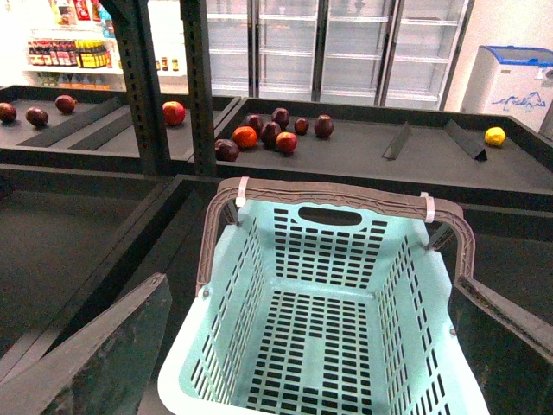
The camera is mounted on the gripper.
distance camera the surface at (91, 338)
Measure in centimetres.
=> Roughly 7.0 centimetres from the viewpoint.
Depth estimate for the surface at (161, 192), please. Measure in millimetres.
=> Around 837 millimetres.
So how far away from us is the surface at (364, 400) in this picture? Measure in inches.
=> Roughly 18.8 inches.
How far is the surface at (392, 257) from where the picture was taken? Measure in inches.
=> Depth: 22.2 inches.
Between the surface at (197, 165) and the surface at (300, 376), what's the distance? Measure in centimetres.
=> Around 58.1 centimetres.
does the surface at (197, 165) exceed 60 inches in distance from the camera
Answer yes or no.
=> no
